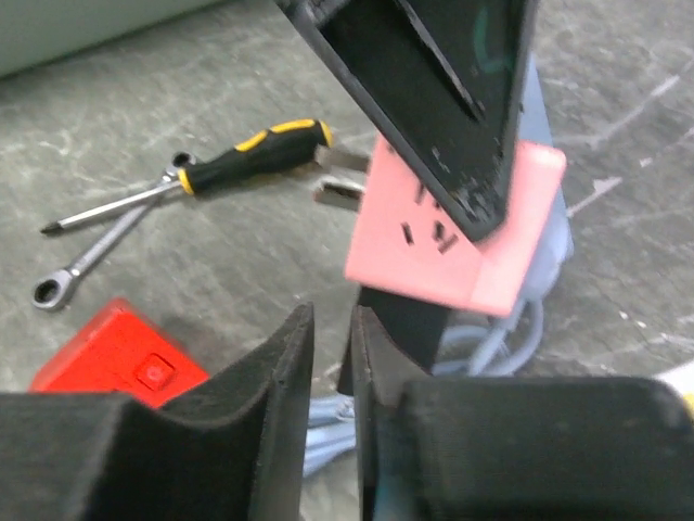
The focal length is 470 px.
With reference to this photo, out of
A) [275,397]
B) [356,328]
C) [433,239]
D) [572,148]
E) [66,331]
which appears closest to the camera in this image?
[275,397]

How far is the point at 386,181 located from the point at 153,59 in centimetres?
31.8

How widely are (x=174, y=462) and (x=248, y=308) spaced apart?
25.0 centimetres

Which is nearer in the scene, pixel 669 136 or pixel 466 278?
pixel 466 278

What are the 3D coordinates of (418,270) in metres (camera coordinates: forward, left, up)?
(0.156, -0.024, -0.003)

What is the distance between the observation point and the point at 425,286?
0.514 ft

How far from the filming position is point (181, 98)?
36.2 cm

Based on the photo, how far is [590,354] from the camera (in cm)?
26.7

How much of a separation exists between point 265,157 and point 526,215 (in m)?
0.200

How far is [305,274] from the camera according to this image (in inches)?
11.65

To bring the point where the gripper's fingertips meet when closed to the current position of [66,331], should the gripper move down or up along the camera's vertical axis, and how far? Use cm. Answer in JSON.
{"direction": "down", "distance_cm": 2.5}

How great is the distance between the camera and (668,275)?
0.285 m

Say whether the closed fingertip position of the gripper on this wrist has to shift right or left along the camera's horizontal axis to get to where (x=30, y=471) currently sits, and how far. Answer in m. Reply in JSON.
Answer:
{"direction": "left", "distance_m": 0.017}

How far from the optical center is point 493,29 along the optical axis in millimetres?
126

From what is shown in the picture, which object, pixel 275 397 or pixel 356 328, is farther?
pixel 356 328

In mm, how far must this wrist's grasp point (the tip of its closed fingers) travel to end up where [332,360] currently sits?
129

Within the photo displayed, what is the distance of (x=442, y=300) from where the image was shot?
0.158m

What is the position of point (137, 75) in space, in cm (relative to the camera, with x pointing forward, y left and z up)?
(37.3, 16.7, 14.7)

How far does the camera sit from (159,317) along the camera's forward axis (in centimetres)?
28.8

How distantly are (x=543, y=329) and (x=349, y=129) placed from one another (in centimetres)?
18.9

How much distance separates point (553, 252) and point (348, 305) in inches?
5.72

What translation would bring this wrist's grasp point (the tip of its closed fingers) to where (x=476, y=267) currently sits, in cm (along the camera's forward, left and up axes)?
(0.4, -4.6, 1.6)

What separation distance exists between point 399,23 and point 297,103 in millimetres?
244

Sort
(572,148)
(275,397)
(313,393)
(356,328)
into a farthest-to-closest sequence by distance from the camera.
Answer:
(572,148) > (313,393) > (356,328) > (275,397)

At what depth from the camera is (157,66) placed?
377 millimetres

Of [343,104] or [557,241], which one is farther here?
[343,104]

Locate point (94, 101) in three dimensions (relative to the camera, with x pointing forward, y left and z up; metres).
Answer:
(0.364, 0.195, 0.123)
